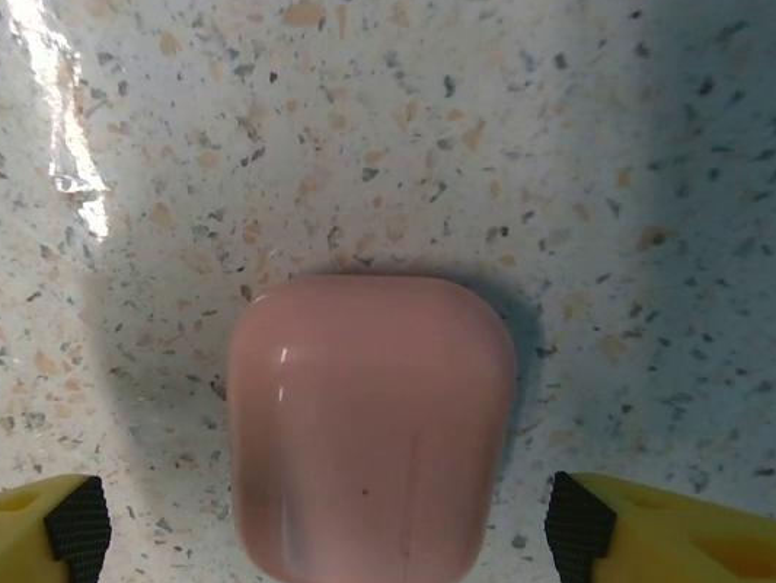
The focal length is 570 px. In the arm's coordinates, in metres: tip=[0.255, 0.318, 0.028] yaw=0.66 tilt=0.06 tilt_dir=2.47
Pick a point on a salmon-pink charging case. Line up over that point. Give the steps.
Salmon-pink charging case: at (366, 430)
Where the gripper would land: (326, 501)
Offset right in the picture ≈ 0.006 m
Offset up in the picture ≈ 0.016 m
Picture right, in the arm's axes = (cos(yaw), sin(yaw)) = (cos(0.66), sin(0.66)) = (0.790, 0.613)
Picture up, in the arm's axes = (-sin(yaw), cos(yaw)) = (-0.613, 0.790)
Move = offset right × picture right + offset up × picture up = 0.006 × (0.790, 0.613) + 0.016 × (-0.613, 0.790) = (-0.005, 0.016) m
New position = tip + move = (0.255, 0.318) + (-0.005, 0.016) = (0.250, 0.334) m
Length of the move = √((-0.005)² + 0.016²) = 0.017 m
Lined up already (within 0.02 m)? 0.017 < 0.02, so yes
